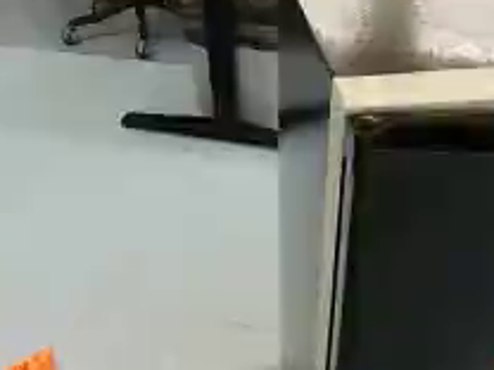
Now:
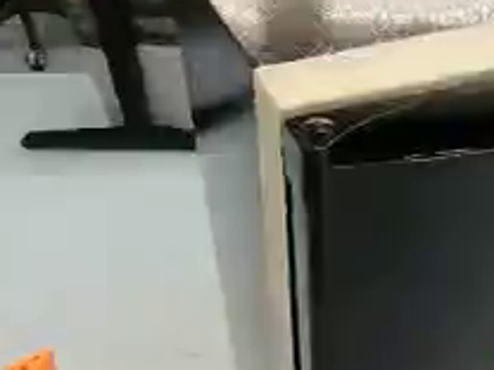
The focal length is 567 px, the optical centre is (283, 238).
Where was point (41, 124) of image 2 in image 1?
[141, 106]
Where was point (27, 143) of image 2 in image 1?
[126, 122]
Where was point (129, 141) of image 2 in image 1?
[218, 132]
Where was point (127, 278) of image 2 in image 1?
[197, 251]
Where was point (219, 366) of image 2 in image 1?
[268, 339]
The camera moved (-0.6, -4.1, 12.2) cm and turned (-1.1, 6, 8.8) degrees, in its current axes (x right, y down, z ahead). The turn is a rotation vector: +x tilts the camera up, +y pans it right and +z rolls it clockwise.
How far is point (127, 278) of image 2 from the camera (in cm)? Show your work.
Match in image 1: (197, 251)
Lens distortion: small
With the camera's turn undone = (197, 251) rotated by (1.1, -6, -8.8) degrees = (138, 258)
Parallax in y = 258 - 278 = -20 px
Pixels from centre = 258 - 238 = 20 px
Depth = (focal length * move down - pixels from centre * move ahead) / parallax = (567 * (-4.1) - 20 * 12.2) / (-20) = (-2324.7 - 244) / (-20) = -2568.7 / (-20) = 128.4 cm
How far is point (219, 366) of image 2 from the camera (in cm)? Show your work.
Match in image 1: (268, 339)
Lens distortion: small
With the camera's turn undone = (268, 339) rotated by (1.1, -6, -8.8) degrees = (224, 334)
Parallax in y = 334 - 366 = -32 px
Pixels from centre = 334 - 238 = 96 px
Depth = (focal length * move down - pixels from centre * move ahead) / parallax = (567 * (-4.1) - 96 * 12.2) / (-32) = (-2324.7 - 1171.2) / (-32) = -3495.9 / (-32) = 109.2 cm
